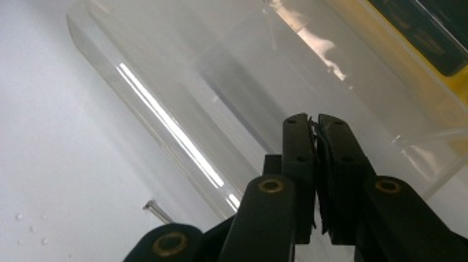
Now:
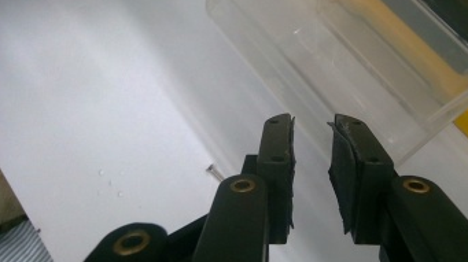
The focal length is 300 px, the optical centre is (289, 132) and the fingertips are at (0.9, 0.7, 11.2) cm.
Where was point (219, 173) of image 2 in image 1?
[160, 209]
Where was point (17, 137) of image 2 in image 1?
out of view
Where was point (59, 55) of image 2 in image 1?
out of view
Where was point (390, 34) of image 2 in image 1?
[359, 23]
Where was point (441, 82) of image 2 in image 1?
[421, 84]
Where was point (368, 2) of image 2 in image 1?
out of view
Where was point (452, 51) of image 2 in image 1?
[435, 45]
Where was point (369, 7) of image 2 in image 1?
out of view
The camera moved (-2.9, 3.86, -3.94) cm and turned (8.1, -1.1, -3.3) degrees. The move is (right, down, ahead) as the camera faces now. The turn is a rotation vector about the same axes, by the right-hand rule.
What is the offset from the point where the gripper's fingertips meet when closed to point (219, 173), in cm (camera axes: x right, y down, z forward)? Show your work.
Match in image 1: (160, 209)
Lens distortion: small
With the camera's turn undone = (160, 209) rotated by (-8.1, 1.1, 3.3) degrees = (155, 247)
Shift in y = 247 - 173 = 74 px
Pixels from centre = 247 - 132 = 115 px
Depth = (focal length * move down - pixels from centre * move ahead) / shift = (300 * 3.86 - 115 * (-3.94)) / 74 = (1158 - (-453.1)) / 74 = 1611.1 / 74 = 21.8 cm
Right of the camera = (x - centre x) * depth / focal length = (219 - 289) * 21.8 / 300 = -5.1 cm
Down from the camera = (y - centre y) * depth / focal length = (173 - 132) * 21.8 / 300 = 3.0 cm
Offset = (right, down, depth) - fingertips = (-5.1, 3.0, 21.8) - (0.9, 0.7, 11.2) = (-6.0, 2.3, 10.6) cm
Between the fingers? no
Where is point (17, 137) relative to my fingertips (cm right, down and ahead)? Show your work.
Match in image 1: out of view, so can't triangulate
Depth ≈ 22.1 cm
Right of the camera ≈ -20.3 cm
Down from the camera ≈ 0.4 cm
Offset = (right, down, depth) - fingertips = (-20.3, 0.4, 22.1) - (0.9, 0.7, 11.2) = (-21.2, -0.3, 10.9) cm
Between the fingers? no
